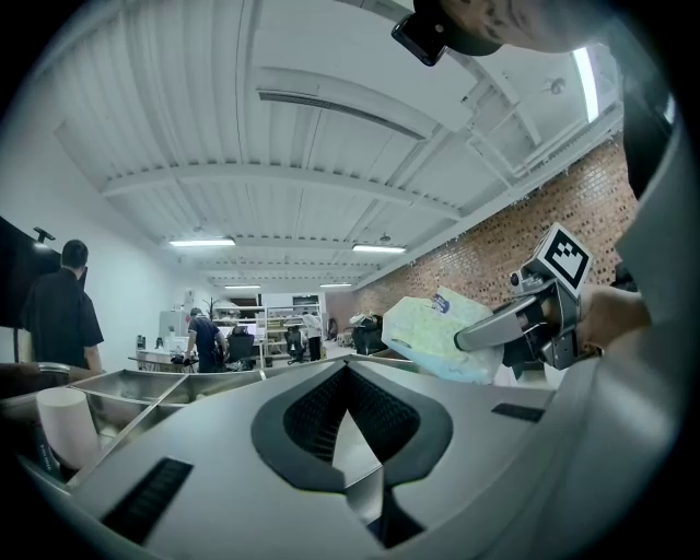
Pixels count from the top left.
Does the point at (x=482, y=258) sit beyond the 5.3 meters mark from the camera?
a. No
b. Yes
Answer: a.
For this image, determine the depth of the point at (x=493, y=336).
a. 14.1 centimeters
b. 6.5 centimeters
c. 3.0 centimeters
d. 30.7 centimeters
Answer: a.
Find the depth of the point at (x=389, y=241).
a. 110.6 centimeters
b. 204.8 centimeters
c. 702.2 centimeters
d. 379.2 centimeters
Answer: d.
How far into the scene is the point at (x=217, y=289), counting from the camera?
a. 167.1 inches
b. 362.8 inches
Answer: a.
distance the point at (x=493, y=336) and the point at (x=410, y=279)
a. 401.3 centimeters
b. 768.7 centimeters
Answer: a.
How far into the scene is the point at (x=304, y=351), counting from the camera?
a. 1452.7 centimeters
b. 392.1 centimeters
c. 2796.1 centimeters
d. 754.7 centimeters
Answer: b.
